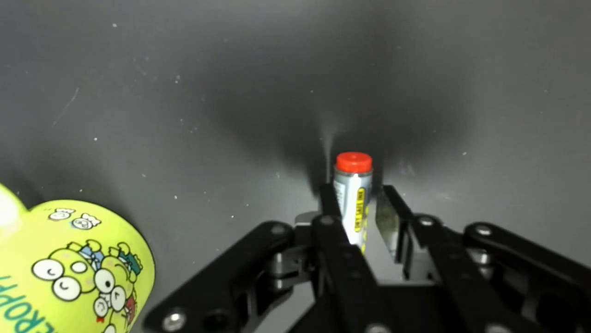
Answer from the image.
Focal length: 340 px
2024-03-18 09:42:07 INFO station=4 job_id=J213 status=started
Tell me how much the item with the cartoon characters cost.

I can't tell its price from the photo.

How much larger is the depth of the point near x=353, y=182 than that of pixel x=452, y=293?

8.0 centimeters

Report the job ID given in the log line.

The job ID in the log line is J213.

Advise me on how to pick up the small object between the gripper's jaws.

Close the jaws gently around the sides of its cylindrical body, keeping it centred so that it doesn't roll or slip.

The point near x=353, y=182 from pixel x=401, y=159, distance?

3.6 centimeters

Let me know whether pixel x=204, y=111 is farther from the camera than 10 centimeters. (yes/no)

Yes

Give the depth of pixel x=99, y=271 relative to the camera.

15.8 centimeters

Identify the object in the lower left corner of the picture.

It is a yellow-green item with a rounded, scalloped edge and cartoon frog characters printed on it.

